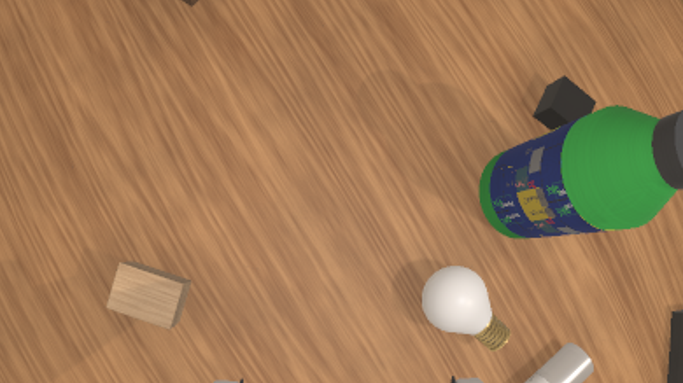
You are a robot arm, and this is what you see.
[request] Depth reading at the block seen at column 149, row 294?
[A] 227 mm
[B] 429 mm
[C] 809 mm
[reply] A
[request] Let me know the depth of the bottle seen at column 599, row 172.
[A] 63 mm
[B] 193 mm
[C] 36 mm
[D] 110 mm
[reply] B
[request] Estimate how far from the lens the bulb seen at column 463, row 306 is.
[A] 79 mm
[B] 141 mm
[C] 44 mm
[D] 253 mm
[reply] D
[request] Does the spot at pixel column 324, row 144 fall at a range of less than 400 mm from the camera?
[A] No
[B] Yes
[reply] B
[request] Let me know how far beyond the spot at pixel column 585, row 135 the spot at pixel column 114, row 320 sits along the viewing direction.
[A] 25 mm
[B] 53 mm
[reply] B
